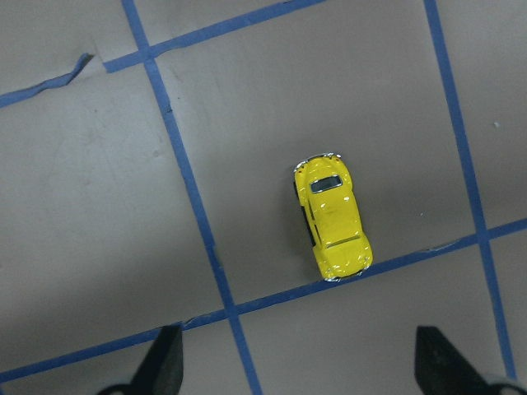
how to center the jaws on the car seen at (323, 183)? left or right, up or down, how much
I need it in cm.
right by 3.5 cm; up by 5.4 cm

What advance is still needed to bring the fingertips level with the car, in cm?
approx. 16.0 cm

